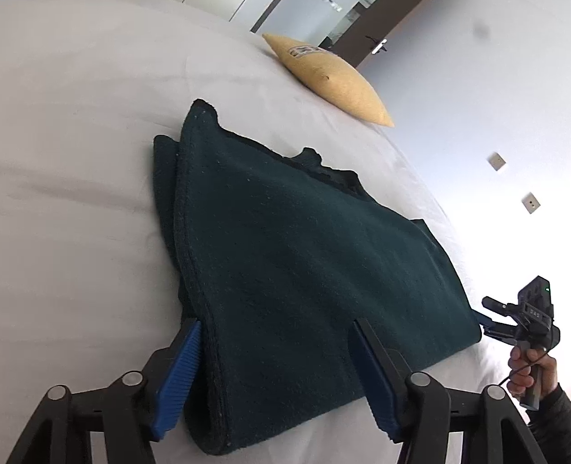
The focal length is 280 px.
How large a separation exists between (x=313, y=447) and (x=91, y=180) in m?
0.229

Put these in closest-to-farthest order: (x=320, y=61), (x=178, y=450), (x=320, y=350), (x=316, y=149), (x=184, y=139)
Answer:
(x=178, y=450), (x=320, y=350), (x=184, y=139), (x=316, y=149), (x=320, y=61)

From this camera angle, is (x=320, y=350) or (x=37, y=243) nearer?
(x=37, y=243)

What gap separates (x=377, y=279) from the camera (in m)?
0.271

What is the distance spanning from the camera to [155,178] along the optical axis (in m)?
0.193

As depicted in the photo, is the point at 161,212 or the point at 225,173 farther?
the point at 225,173

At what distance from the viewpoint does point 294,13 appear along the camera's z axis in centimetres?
257.7

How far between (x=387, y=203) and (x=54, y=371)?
0.527 metres

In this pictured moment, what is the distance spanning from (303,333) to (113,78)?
330 mm

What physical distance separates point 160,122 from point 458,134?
1885 mm

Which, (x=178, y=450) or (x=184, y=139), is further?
(x=184, y=139)

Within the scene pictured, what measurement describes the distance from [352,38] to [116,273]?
2.731 meters

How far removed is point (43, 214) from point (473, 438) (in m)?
0.226

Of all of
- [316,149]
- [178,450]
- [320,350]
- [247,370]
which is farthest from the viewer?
[316,149]

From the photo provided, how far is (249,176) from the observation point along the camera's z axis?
24.3 cm

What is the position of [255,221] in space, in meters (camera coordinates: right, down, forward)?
(-0.023, -0.008, 0.216)

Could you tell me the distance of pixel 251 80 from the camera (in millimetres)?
503

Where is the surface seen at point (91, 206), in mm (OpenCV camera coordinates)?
(-123, -19, 148)

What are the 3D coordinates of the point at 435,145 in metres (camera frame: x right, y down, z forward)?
(1.017, -0.600, 1.643)

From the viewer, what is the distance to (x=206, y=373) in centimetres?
12.1

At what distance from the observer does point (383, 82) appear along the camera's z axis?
1954mm

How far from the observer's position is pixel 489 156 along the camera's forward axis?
53.97 inches

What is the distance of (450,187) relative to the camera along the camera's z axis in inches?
61.24
